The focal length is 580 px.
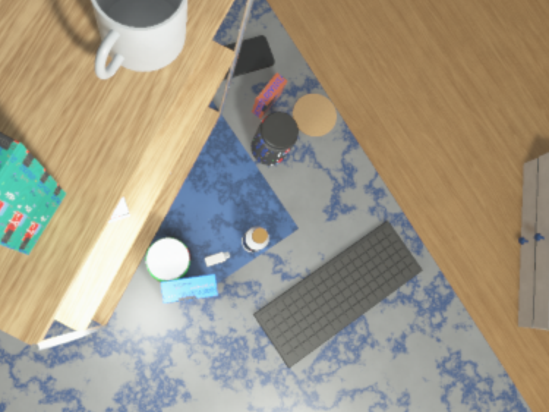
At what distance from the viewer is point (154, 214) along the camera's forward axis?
1191 mm

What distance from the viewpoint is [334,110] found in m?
1.315

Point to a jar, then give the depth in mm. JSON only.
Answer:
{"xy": [167, 260], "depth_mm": 1082}

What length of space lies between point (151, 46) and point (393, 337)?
35.61 inches

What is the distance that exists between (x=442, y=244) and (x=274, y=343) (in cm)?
110.3

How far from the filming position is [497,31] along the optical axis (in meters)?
2.300

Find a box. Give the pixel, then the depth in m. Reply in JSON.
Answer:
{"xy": [189, 289], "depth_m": 1.033}

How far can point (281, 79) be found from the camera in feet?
3.992

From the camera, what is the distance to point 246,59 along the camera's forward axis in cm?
129.5

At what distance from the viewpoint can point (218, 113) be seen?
124.9 cm

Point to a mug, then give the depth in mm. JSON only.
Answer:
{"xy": [138, 0], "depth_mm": 612}

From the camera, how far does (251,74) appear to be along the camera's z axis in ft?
4.262

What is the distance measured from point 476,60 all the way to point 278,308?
1.509 meters

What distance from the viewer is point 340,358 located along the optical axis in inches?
48.29

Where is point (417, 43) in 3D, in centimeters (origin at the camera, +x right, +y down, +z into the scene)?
(54.1, -61.7, 223.2)

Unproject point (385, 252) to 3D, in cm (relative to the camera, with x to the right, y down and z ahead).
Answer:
(23.6, 10.0, 126.5)
